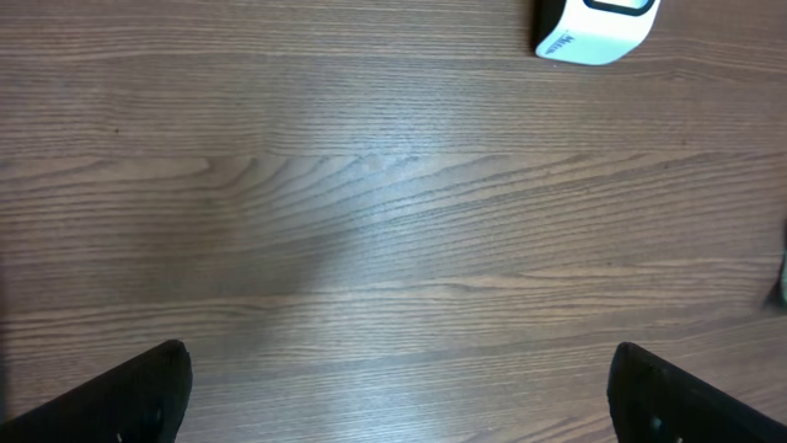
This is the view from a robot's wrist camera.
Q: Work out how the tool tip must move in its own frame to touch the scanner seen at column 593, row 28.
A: right 17.3 centimeters, up 7.2 centimeters, forward 31.4 centimeters
